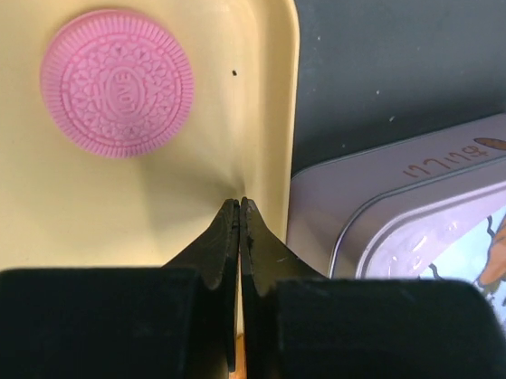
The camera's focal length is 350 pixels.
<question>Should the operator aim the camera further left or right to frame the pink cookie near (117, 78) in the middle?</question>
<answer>left</answer>
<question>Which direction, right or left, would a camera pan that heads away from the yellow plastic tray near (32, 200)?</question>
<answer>right</answer>
